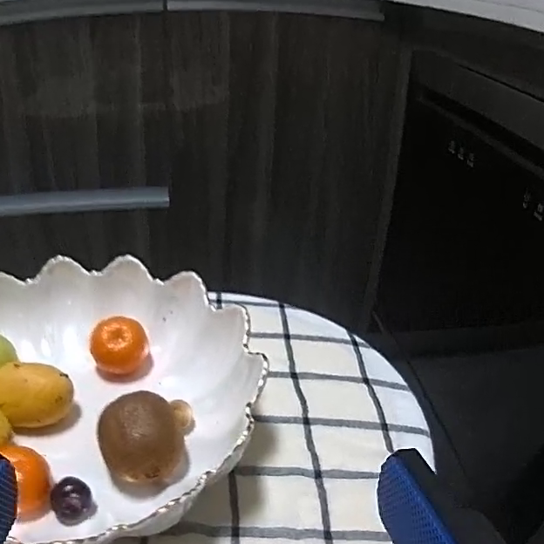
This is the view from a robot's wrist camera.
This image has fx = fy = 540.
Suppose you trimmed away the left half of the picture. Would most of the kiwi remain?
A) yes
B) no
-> B) no
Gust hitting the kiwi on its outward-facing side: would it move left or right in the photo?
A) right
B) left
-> A) right
